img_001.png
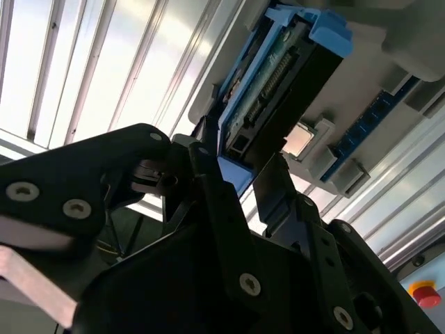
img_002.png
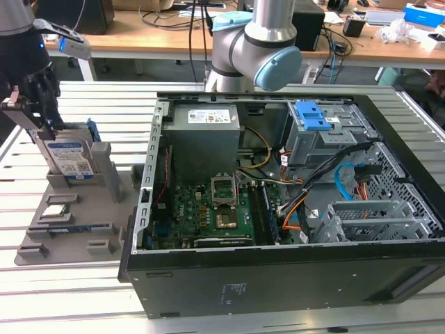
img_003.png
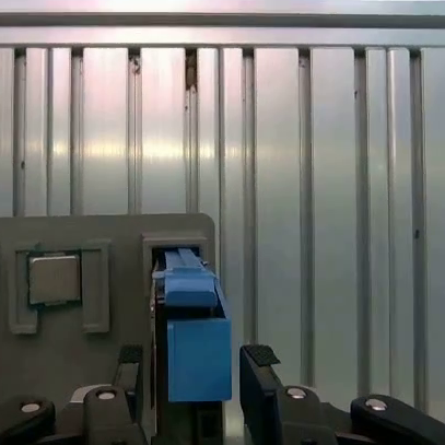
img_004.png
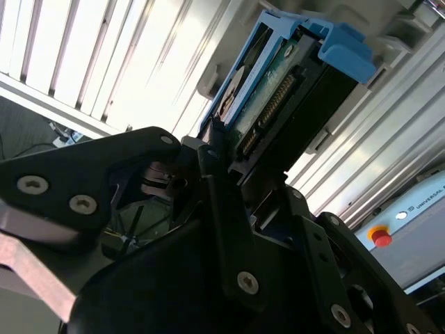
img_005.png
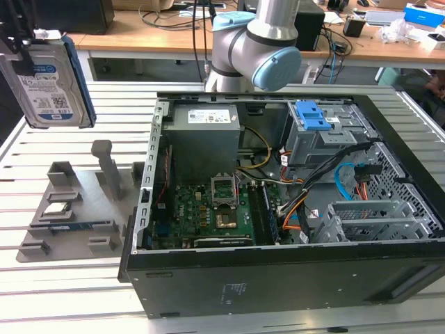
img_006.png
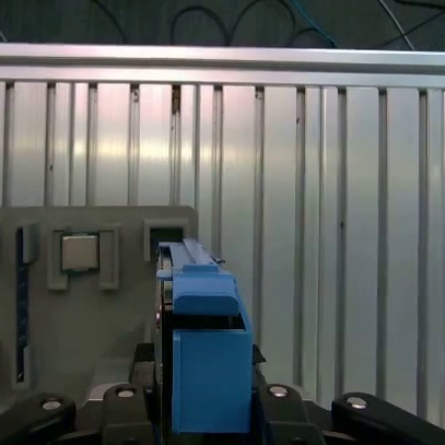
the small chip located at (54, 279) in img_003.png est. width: 3.2 cm
